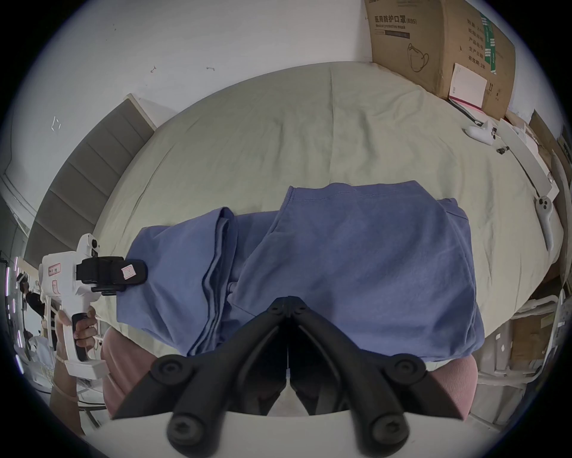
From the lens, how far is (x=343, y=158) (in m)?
0.217

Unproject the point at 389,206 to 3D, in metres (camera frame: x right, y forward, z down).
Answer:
(0.106, 0.152, -0.023)

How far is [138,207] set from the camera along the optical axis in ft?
1.066

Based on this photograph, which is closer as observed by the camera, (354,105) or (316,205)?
(316,205)

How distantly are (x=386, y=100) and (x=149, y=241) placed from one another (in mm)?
576

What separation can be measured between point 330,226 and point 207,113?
25.75 inches

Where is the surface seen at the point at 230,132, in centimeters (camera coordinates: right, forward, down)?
(-13.1, 34.5, -22.9)

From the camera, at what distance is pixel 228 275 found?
7.13 inches

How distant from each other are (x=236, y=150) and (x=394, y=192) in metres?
0.277

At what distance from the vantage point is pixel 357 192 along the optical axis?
6.84 inches

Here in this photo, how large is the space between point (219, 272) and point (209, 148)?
0.296 m

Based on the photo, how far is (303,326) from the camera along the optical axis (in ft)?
0.238

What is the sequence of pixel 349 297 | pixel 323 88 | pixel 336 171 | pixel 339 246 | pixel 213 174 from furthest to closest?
pixel 323 88, pixel 213 174, pixel 336 171, pixel 339 246, pixel 349 297

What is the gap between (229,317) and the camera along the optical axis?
160 millimetres

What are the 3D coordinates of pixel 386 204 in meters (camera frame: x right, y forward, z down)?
(0.104, 0.154, -0.026)

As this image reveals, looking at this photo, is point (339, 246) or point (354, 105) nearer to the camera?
point (339, 246)

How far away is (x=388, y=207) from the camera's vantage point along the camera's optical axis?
152mm

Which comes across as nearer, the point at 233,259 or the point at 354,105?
the point at 233,259

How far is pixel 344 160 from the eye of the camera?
21.5 cm

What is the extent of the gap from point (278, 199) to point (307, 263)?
9.2 cm

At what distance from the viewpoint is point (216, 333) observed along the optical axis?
15.5cm

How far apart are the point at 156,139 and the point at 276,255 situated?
3.028 feet

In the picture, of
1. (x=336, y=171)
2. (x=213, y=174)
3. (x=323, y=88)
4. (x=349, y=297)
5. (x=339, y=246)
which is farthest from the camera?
(x=323, y=88)
